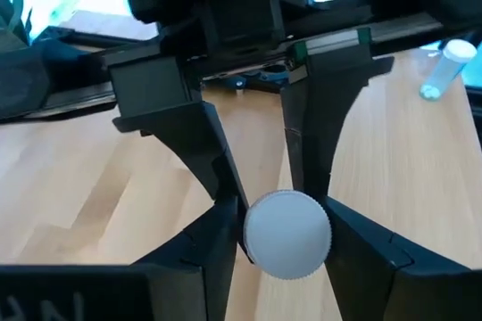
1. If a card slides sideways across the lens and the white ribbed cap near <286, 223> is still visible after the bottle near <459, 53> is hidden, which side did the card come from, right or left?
right
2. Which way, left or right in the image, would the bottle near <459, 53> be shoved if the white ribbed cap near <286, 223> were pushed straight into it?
right
